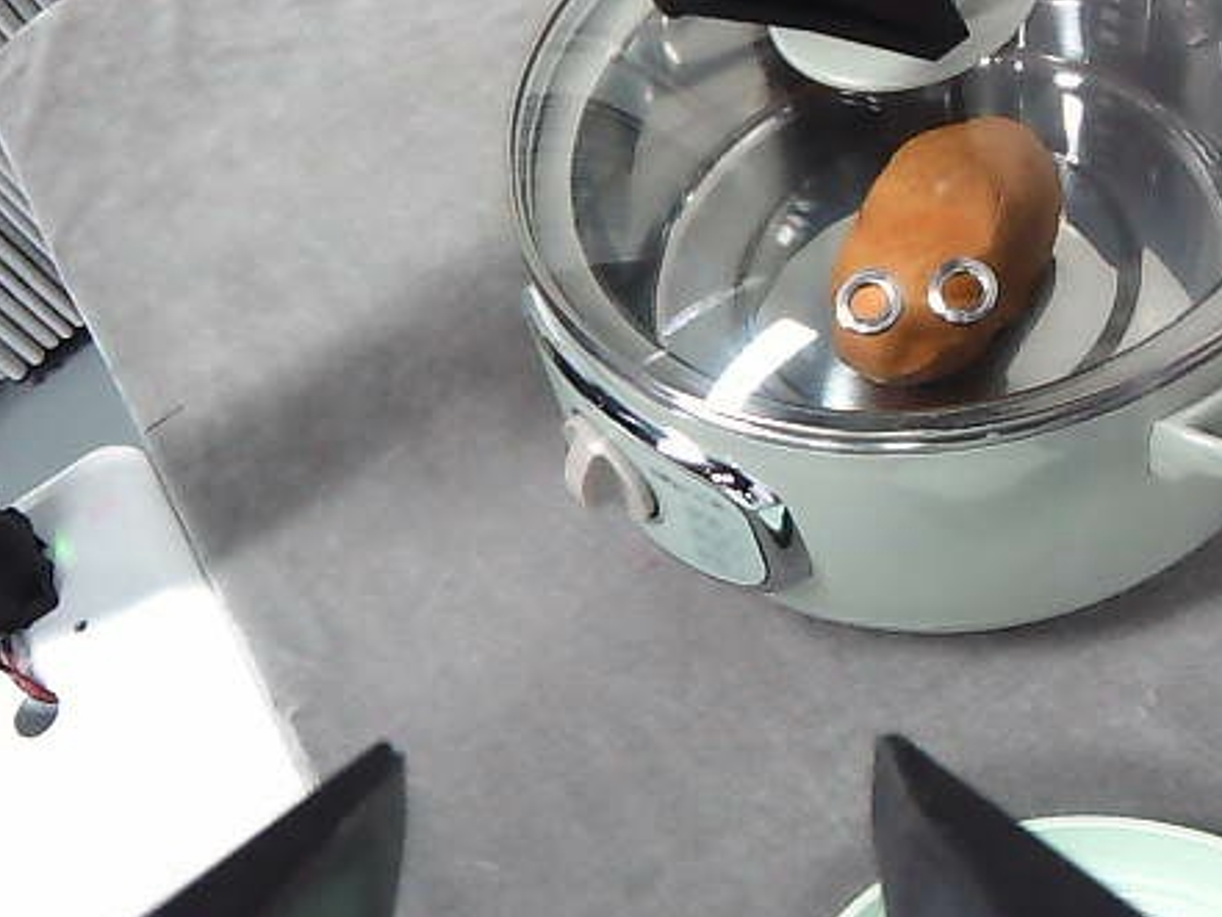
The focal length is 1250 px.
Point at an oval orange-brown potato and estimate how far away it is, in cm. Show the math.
Pixel: (971, 195)
Endpoints: (887, 381), (1011, 120)
Apparent span = sqrt((1011 - 887)^2 + (381 - 120)^2) = 289 px
Physical span: about 9.0 cm
Depth = focal length * physical span / apparent span = 1250 * 9.0 / 289 = 38.9 cm
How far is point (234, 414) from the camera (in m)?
0.542
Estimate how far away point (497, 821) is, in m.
0.424
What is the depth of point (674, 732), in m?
0.423
